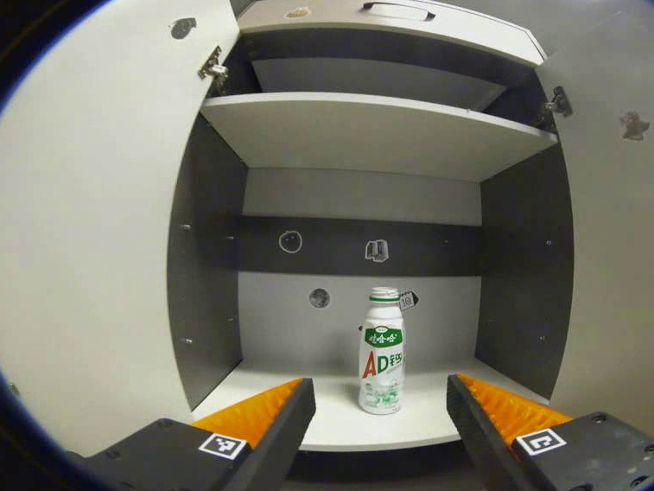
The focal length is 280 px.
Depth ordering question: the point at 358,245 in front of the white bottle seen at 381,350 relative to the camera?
no

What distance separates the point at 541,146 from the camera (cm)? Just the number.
31.6

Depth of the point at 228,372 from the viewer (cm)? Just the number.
44.1

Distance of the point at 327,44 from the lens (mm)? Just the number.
333

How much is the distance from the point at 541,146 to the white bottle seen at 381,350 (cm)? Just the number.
43.4

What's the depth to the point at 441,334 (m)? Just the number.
0.545

